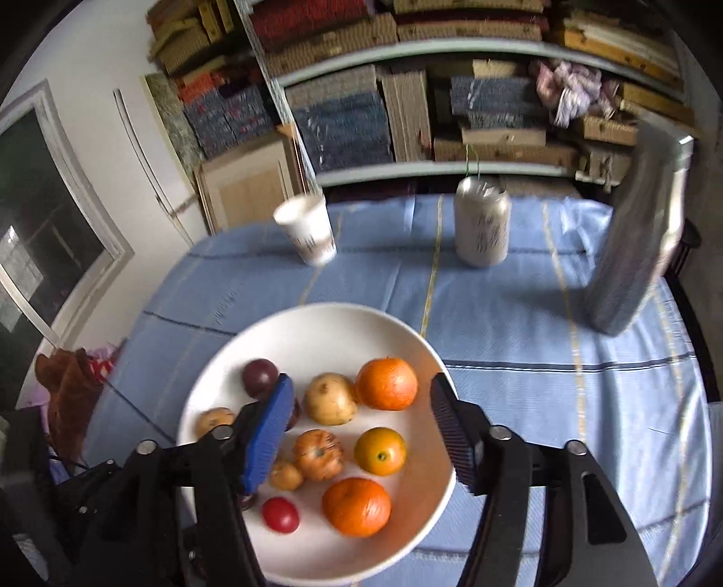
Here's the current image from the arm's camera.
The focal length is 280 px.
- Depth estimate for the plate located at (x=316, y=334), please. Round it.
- 11 inches
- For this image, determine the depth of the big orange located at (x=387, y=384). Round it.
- 7 inches
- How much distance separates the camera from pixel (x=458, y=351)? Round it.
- 10 inches
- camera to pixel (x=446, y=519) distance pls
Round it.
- 6 inches
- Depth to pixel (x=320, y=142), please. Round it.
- 42 inches
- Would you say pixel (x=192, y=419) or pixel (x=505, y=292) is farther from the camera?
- pixel (x=505, y=292)
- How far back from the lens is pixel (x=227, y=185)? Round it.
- 46 inches
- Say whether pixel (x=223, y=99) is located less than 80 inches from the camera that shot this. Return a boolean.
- true
